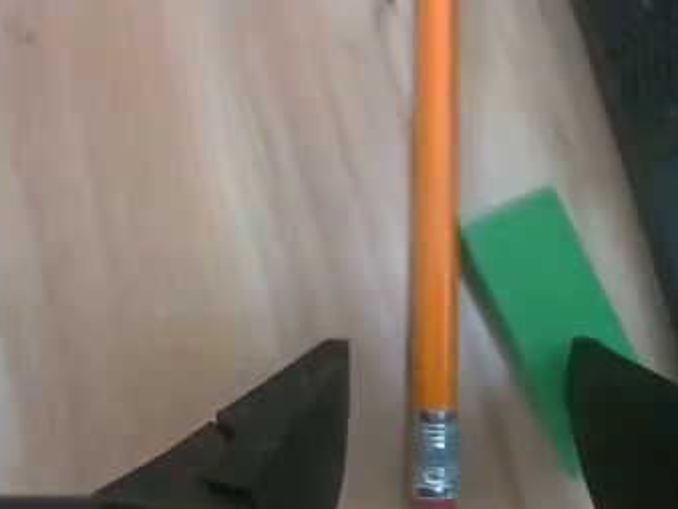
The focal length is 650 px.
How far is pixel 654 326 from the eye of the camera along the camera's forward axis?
0.117 m

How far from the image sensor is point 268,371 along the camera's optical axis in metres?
0.113

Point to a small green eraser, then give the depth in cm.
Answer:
[534, 314], 11.1 cm

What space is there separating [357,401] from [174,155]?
53 mm

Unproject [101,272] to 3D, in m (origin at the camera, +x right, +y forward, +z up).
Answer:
(-0.040, 0.114, -0.003)

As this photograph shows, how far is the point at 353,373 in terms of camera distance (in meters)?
0.113

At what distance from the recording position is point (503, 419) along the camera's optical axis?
0.113 m

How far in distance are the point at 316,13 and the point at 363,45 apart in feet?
0.035

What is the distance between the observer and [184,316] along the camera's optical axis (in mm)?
114

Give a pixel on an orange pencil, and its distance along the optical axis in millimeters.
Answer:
(433, 190), 115 millimeters

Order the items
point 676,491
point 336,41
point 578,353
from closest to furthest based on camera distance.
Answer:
point 676,491, point 578,353, point 336,41

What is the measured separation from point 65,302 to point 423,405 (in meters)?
0.062

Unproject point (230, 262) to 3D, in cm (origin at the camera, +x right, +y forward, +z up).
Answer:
(-1.8, 11.5, -0.1)

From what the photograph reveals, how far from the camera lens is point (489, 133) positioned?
0.121 meters

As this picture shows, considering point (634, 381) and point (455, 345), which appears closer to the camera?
point (634, 381)

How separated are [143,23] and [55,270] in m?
0.047

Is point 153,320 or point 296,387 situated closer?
point 296,387

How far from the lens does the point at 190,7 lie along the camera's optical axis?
0.122 m

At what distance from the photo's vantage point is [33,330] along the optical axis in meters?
0.112
